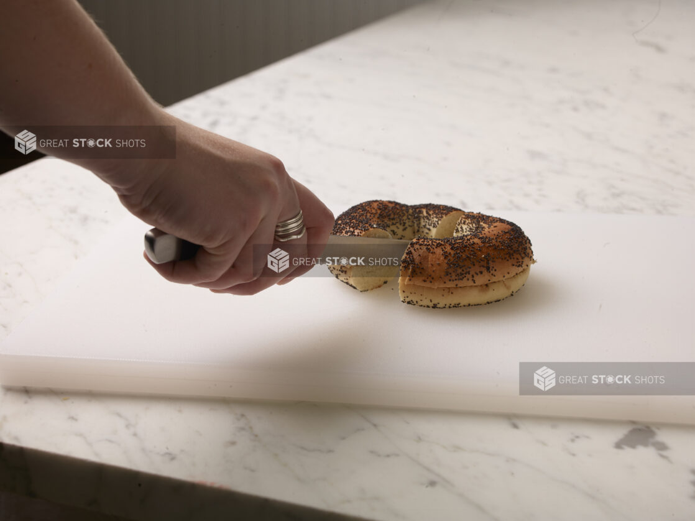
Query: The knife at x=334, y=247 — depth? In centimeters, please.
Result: 54.7 centimeters
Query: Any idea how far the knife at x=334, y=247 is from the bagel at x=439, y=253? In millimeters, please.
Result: 59 millimeters
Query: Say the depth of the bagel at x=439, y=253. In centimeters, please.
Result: 53.1 centimeters
